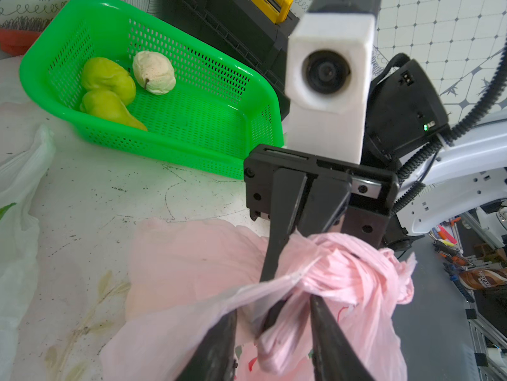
Distance and direction, both horizontal and vertical, from the gripper's aim to the knot located at (345, 273)?
A) right 3.2 cm, then up 1.3 cm
B) left 3.2 cm, then up 1.3 cm
A)
whats the distance gripper tips -> the green basket located at (184, 150)
A) 60.7 cm
B) 27.7 cm
C) 132.7 cm
B)
What forward advance puts the fingertips level with the knot located at (345, 273)?
0.5 cm
